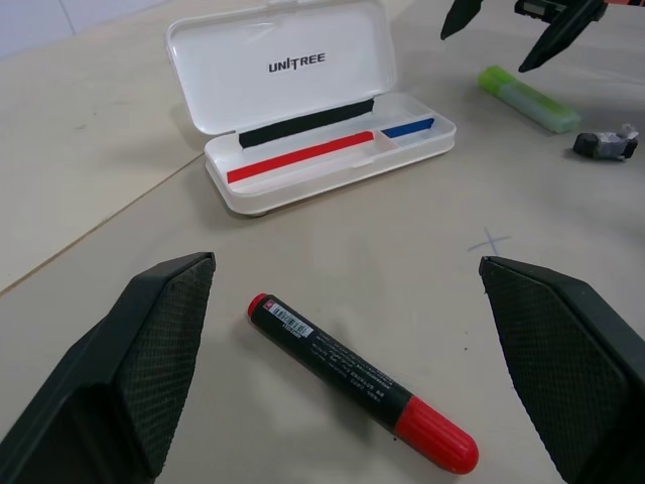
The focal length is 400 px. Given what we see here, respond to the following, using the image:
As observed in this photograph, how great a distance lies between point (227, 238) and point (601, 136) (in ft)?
0.972

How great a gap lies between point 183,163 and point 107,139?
0.299ft

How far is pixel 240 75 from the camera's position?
31.3 cm

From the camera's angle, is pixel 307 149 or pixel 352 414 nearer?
pixel 352 414

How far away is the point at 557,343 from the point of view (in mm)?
72

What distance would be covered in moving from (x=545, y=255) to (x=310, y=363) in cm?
16.1

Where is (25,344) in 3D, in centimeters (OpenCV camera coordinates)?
(-15.9, 5.4, 21.1)

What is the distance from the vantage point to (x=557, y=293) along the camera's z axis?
0.241 ft

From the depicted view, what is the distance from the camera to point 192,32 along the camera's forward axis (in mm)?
288

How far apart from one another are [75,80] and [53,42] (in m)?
0.156

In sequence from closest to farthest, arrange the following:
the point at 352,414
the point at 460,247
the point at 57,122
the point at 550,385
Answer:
the point at 550,385, the point at 352,414, the point at 460,247, the point at 57,122

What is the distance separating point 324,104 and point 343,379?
251 millimetres

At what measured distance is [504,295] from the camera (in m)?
0.093

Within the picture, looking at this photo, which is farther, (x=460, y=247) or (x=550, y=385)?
(x=460, y=247)

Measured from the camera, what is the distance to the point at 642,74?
421 millimetres

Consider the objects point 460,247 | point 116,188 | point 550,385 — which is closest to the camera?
point 550,385

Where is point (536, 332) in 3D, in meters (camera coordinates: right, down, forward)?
(0.043, 0.018, 0.079)

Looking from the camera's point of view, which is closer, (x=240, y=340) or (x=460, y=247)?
(x=240, y=340)

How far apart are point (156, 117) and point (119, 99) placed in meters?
0.068

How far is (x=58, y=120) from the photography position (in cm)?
38.4

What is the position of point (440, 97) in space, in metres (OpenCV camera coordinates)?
(0.117, -0.144, 0.389)

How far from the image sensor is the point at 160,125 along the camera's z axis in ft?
1.211

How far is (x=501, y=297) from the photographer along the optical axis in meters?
0.094
